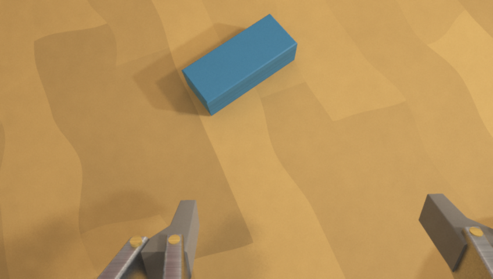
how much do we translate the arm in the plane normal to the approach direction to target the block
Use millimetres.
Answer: left 34 mm / up 30 mm
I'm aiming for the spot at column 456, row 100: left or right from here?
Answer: right
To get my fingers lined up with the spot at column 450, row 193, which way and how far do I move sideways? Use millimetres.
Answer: right 122 mm
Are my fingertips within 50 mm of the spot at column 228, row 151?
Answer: no
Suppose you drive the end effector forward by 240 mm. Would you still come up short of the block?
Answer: no
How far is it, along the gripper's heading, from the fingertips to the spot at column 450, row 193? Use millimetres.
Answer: 69 mm
